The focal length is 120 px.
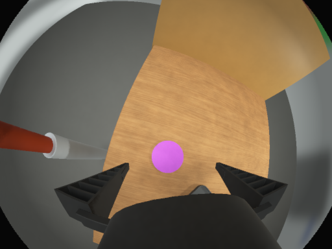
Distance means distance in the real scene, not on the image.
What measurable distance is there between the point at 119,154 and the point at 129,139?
0.184 ft

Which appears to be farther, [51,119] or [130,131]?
[51,119]

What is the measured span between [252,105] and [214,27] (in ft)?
1.50

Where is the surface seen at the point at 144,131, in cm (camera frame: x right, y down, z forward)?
(-6.8, 2.1, 35.4)

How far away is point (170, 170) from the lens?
0.33 meters

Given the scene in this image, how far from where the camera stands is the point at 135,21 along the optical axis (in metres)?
1.72

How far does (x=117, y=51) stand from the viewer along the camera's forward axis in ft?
4.51

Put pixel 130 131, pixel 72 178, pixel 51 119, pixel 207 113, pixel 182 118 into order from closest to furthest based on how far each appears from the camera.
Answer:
pixel 130 131, pixel 182 118, pixel 207 113, pixel 72 178, pixel 51 119

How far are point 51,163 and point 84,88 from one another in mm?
980

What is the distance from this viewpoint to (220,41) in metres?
0.37

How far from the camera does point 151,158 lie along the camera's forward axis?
336 mm

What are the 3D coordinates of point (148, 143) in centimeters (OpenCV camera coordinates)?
(-5.5, 5.7, 34.7)

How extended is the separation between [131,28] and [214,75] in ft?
7.04

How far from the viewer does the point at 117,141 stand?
0.33m

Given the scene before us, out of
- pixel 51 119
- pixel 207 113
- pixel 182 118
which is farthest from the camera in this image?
pixel 51 119

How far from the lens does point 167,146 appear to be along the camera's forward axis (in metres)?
0.35

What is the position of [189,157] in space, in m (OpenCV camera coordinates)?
(0.078, 0.110, 0.362)

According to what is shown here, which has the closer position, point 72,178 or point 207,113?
point 207,113

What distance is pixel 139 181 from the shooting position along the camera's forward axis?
0.31 metres

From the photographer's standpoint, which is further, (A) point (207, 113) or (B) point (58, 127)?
(B) point (58, 127)

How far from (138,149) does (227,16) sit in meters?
0.58

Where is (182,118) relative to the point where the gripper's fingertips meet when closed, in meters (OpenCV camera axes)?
(0.046, -0.071, 0.262)

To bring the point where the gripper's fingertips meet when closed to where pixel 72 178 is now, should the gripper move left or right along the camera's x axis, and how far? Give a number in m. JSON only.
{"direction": "left", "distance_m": 0.996}

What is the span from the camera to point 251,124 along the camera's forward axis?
0.47m

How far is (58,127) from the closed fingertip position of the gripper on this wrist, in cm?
149.9

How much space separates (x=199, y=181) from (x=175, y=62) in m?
0.49
